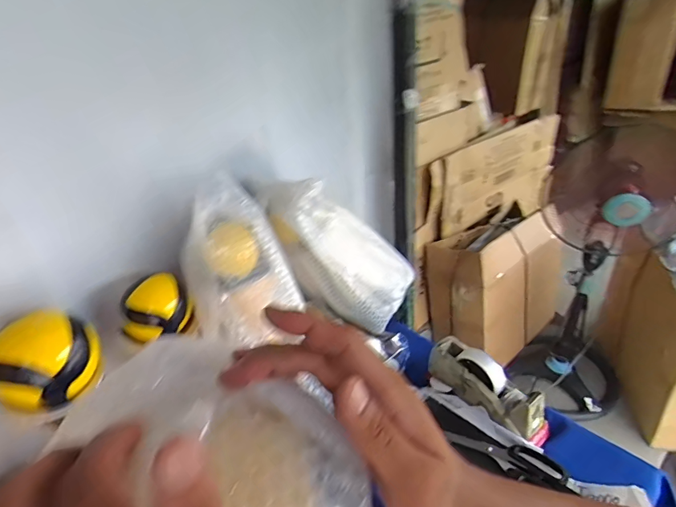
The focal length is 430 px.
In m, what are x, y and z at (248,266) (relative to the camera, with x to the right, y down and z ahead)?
(-0.139, 0.021, 0.668)

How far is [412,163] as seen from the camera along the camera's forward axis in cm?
87.2

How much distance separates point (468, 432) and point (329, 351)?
589 millimetres

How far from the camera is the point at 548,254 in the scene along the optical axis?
1636mm

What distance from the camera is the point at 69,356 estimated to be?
0.544m

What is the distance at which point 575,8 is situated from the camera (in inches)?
89.51

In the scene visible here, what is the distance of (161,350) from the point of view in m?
0.247

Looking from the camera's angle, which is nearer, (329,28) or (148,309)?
(148,309)

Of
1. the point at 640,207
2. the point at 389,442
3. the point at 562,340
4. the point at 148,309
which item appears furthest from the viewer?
the point at 562,340

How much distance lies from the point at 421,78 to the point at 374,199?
0.784 metres

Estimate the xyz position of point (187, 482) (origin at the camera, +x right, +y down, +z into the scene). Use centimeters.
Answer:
(-5.4, 8.2, 15.4)

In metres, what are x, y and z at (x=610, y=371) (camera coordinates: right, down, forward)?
(0.994, 0.432, 1.569)

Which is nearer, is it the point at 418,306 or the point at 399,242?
the point at 399,242

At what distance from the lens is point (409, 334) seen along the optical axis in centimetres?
97.4

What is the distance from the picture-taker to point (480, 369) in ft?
2.446

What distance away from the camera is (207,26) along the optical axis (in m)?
0.864

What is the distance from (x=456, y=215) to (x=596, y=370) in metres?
0.777

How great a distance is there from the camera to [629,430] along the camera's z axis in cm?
141.2

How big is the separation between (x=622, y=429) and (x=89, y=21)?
72.40 inches

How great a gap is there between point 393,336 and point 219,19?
2.377 ft

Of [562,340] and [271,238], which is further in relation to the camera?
[562,340]

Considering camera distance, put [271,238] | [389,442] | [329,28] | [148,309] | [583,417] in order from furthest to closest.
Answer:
1. [583,417]
2. [329,28]
3. [271,238]
4. [148,309]
5. [389,442]

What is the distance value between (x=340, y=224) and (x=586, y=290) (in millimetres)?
1124
